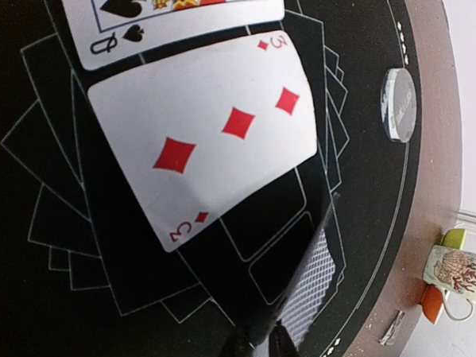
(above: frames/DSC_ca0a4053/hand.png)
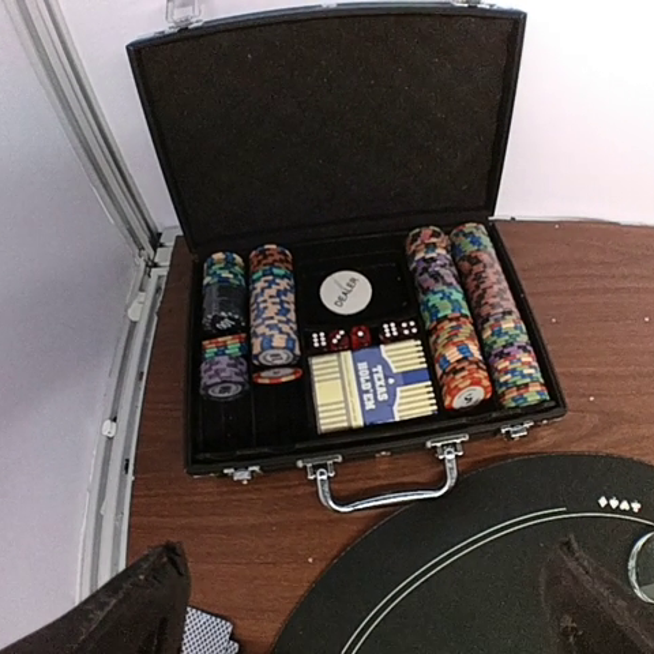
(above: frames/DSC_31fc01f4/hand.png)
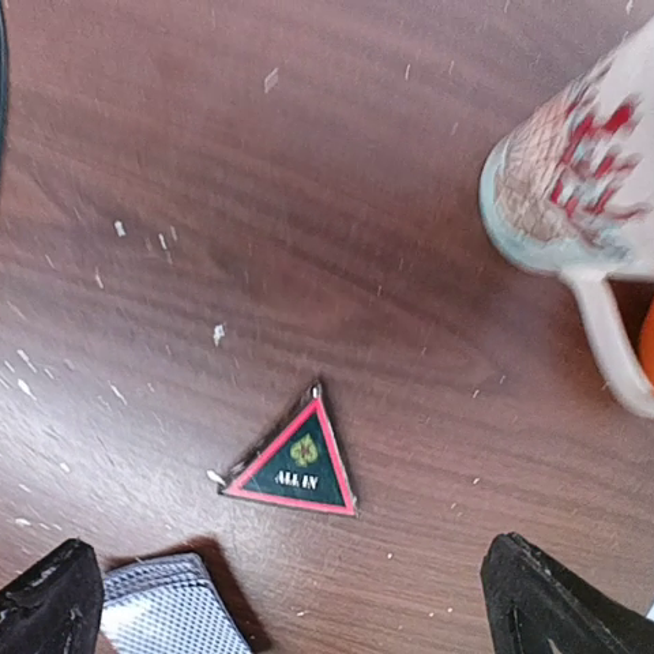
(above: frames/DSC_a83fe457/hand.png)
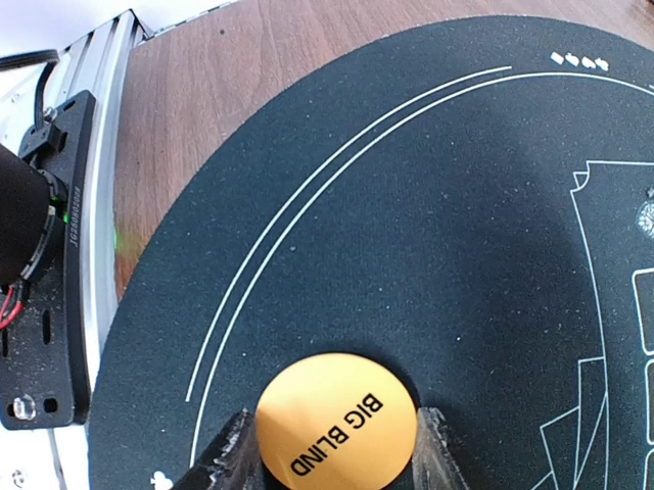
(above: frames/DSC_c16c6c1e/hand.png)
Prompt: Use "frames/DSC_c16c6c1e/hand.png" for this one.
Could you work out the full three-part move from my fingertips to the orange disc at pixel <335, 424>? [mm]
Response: Go 0 millimeters left, 1 millimeter up and 1 millimeter forward.

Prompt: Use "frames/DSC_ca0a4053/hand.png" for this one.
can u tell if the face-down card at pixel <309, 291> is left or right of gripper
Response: That's right.

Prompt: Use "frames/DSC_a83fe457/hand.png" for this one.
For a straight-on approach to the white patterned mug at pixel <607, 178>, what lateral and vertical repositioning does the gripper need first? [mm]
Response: Shift 97 millimeters right and 83 millimeters up.

